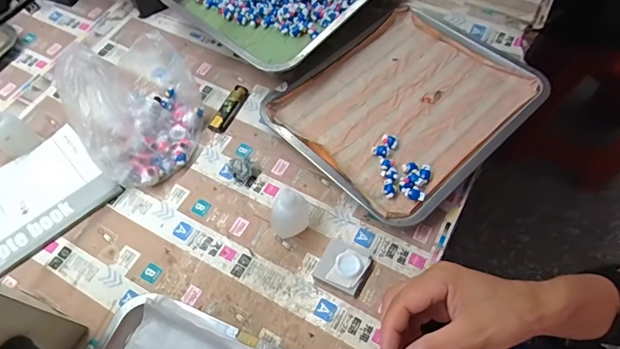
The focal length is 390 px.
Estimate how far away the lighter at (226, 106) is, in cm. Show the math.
Endpoints: (244, 86), (213, 132)
True span: about 7.7 cm
Span in pixels = sqrt((244 - 213)^2 + (132 - 86)^2) = 55 px
Distance from the camera = focal length * true span / span in pixels = 390 * 7.7 / 55 = 54.6 cm
